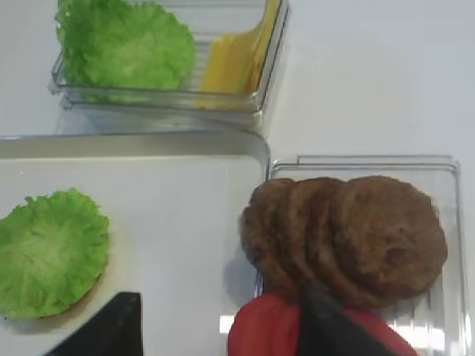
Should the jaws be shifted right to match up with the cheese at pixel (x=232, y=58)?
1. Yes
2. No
1
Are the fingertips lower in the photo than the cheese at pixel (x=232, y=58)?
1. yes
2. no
1
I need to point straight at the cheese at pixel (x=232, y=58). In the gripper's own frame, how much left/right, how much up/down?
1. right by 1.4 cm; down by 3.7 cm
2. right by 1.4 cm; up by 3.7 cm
2
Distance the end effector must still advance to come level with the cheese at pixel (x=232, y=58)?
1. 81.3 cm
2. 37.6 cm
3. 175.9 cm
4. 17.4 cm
2
